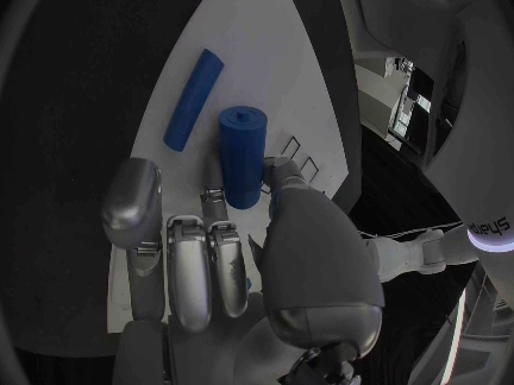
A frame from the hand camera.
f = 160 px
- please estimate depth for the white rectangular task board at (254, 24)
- Looks like 8.2 cm.
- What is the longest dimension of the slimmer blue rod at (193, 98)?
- around 5.0 cm
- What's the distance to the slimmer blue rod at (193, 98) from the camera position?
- Maybe 7.7 cm.
